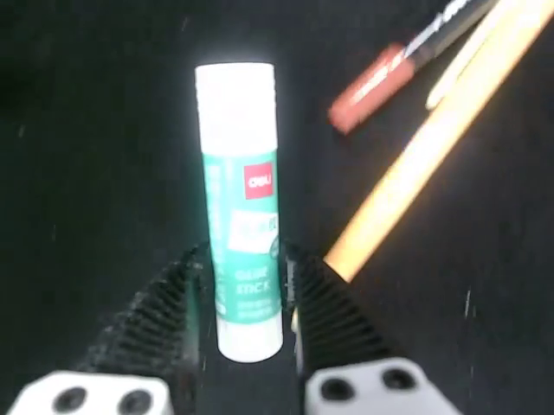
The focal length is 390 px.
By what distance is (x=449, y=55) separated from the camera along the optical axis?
12.1cm

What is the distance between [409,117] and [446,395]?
0.368 ft

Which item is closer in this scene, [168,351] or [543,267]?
[168,351]

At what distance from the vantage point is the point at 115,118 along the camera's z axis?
4.86 inches

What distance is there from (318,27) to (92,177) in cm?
8.6

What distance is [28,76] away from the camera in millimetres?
119

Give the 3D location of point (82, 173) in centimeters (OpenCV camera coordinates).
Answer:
(-6.1, -0.9, 12.8)

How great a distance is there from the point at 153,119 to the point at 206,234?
0.137 feet

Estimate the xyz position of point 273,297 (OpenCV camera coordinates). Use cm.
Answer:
(0.0, 3.1, 12.5)

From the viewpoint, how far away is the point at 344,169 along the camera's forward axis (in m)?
0.130

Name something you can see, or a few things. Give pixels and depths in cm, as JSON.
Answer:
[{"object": "orange pencil", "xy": [433, 139], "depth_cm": 11.7}, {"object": "glue", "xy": [235, 156], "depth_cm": 10.5}, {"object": "red-capped pen", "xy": [376, 82], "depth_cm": 11.1}]

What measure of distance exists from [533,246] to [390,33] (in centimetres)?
9.1

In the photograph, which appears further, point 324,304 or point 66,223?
point 66,223

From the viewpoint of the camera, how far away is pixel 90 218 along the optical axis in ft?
0.435

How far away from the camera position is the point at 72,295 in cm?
14.0

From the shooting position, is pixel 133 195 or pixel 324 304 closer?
pixel 324 304

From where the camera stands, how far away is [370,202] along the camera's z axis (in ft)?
0.420

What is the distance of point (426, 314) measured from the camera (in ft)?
0.481
